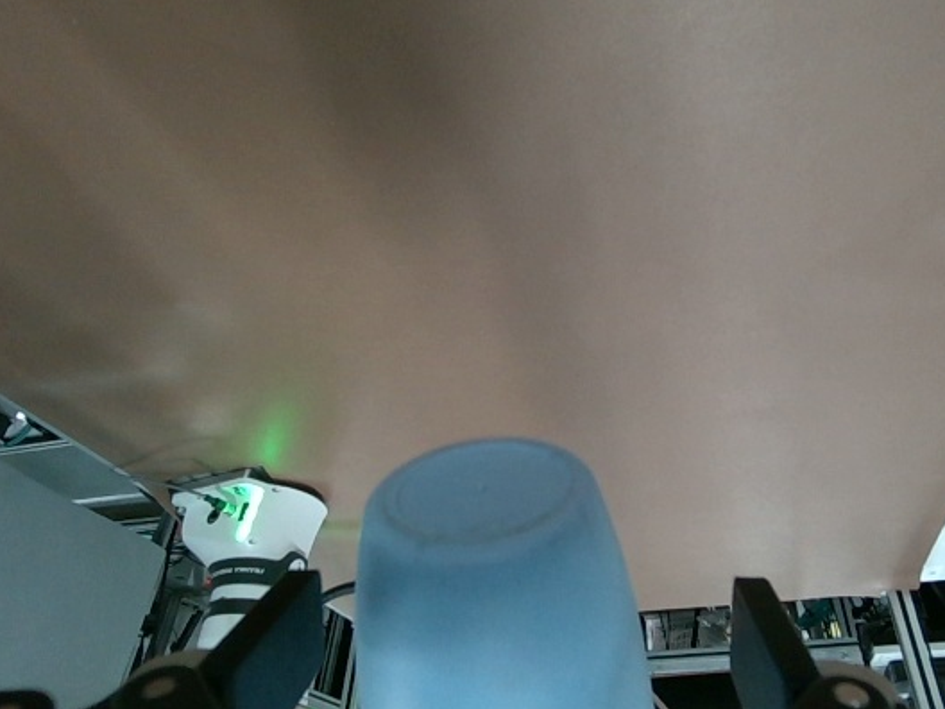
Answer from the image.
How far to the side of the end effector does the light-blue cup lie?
Left 0.2 inches
